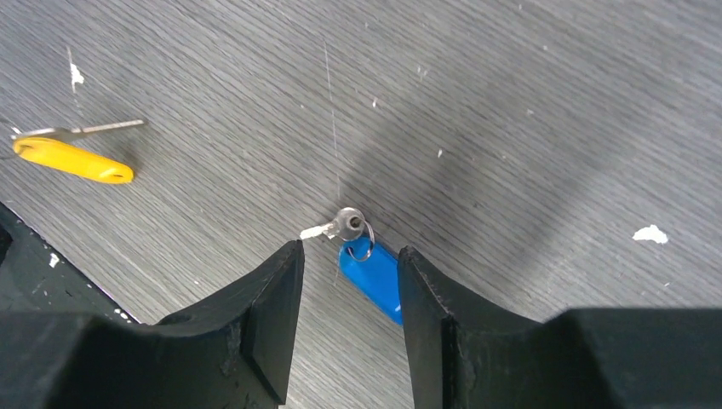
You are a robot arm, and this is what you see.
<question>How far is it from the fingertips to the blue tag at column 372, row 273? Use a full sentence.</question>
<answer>The straight-line distance between the gripper tips and the blue tag at column 372, row 273 is 1.5 cm.</answer>
